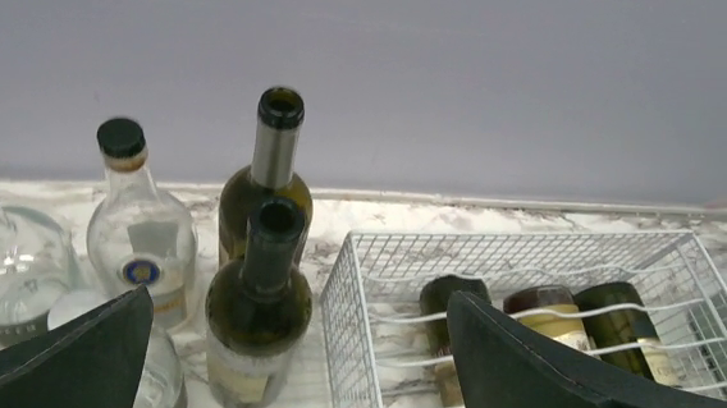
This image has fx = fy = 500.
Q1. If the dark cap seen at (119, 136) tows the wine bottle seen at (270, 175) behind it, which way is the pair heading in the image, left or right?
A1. left

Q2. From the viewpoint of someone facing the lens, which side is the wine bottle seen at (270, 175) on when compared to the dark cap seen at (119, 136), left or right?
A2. left

